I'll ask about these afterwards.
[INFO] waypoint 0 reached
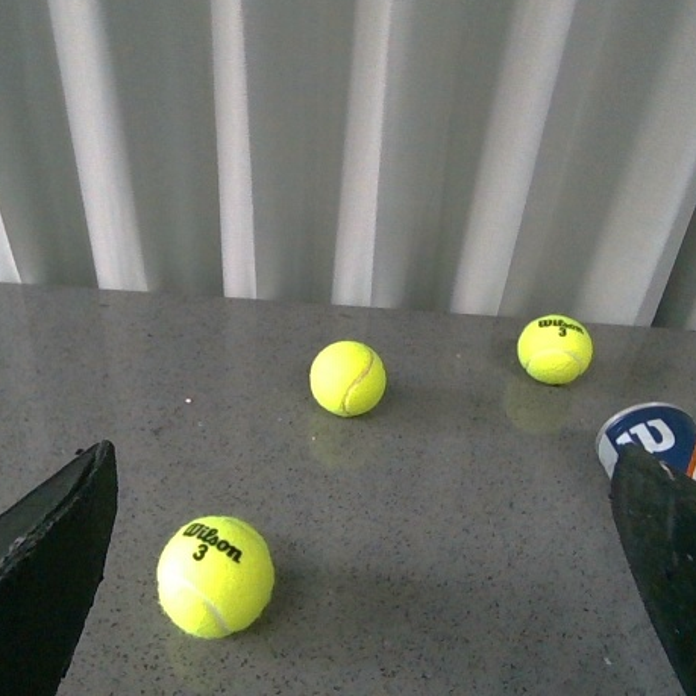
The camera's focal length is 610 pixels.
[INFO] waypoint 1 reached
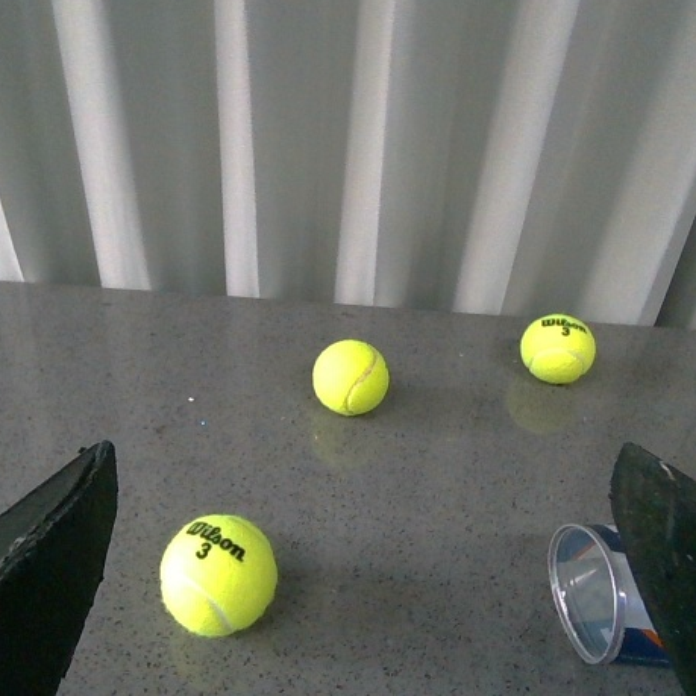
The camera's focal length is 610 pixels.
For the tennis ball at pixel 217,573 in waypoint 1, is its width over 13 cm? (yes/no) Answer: No
